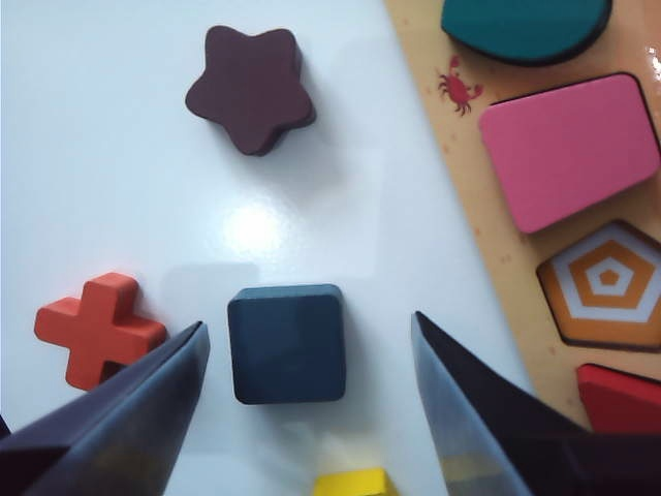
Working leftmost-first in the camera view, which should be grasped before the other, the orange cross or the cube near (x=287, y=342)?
the orange cross
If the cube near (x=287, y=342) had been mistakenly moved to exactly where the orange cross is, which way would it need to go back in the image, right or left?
right
